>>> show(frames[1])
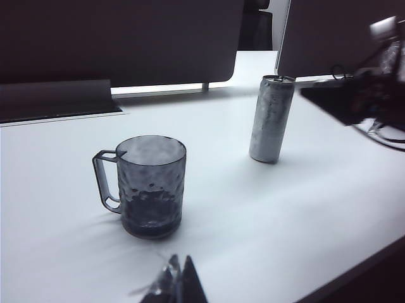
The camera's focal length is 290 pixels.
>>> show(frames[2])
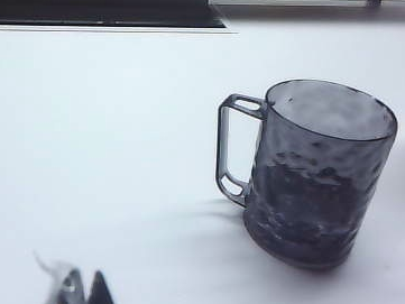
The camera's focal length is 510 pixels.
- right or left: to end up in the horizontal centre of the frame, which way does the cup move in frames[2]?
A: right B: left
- B
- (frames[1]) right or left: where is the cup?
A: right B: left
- B
